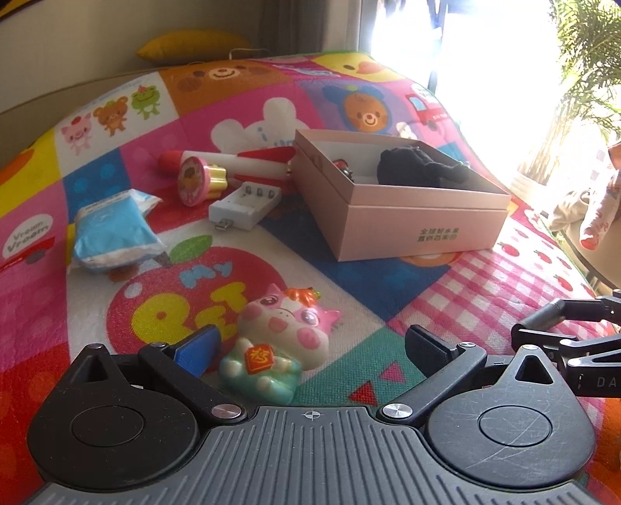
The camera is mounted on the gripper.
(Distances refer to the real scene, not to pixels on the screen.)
Q1. How far from pixel (394, 40) is pixel (215, 405)?
A1. 352.2 cm

Q2. Between pixel (273, 63) and pixel (146, 292), which is further from where the shot was taken?
A2. pixel (273, 63)

Q3. Does the gap between the lens and pixel (394, 40) exceed 130 cm? Return a boolean.
A3. true

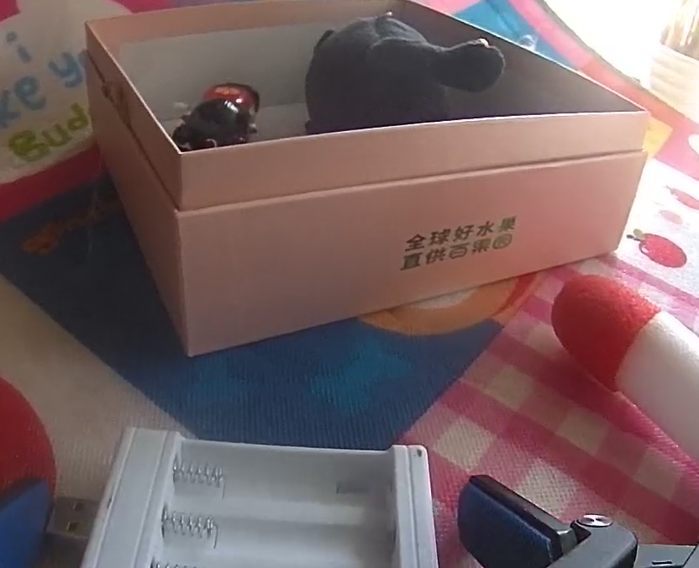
Q4. How far from pixel (270, 279) is pixel (628, 196)?
A4. 16.3 cm

Q5. Does the gap between the lens and pixel (681, 329) exceed 40 cm? Return a boolean.
A5. false

